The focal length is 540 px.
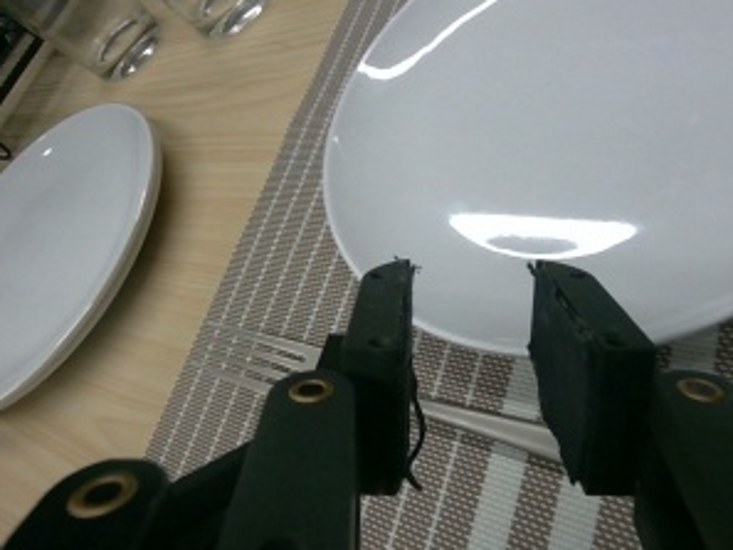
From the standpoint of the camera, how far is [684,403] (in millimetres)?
61

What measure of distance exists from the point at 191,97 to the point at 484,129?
0.743ft

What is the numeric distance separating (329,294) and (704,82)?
0.157 meters

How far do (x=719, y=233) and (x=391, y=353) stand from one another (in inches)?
4.61

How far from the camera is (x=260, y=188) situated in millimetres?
279

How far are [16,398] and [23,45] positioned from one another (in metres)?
0.391

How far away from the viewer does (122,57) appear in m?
0.412

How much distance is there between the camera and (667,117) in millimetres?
168

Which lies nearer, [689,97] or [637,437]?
[637,437]

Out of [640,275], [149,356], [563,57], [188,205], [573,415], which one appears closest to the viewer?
[573,415]

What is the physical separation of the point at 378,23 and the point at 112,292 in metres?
0.195

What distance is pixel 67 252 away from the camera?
344 mm

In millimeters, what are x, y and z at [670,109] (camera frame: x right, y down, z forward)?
(102, -56, 169)

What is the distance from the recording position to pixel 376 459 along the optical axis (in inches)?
3.01

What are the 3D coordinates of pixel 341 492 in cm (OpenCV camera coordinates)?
(-0.2, 2.2, 5.4)

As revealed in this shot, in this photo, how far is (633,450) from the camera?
68 millimetres

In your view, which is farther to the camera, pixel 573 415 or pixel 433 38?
pixel 433 38

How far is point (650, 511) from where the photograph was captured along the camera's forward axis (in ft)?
0.205

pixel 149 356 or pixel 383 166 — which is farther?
pixel 149 356

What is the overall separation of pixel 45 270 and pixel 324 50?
0.216 m

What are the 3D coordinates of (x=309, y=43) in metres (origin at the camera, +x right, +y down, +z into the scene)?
(-0.032, -0.135, 0.315)

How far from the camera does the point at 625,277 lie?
15.0 centimetres

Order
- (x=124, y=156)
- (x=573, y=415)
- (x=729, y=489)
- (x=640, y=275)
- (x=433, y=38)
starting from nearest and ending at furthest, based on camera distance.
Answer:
(x=729, y=489), (x=573, y=415), (x=640, y=275), (x=433, y=38), (x=124, y=156)
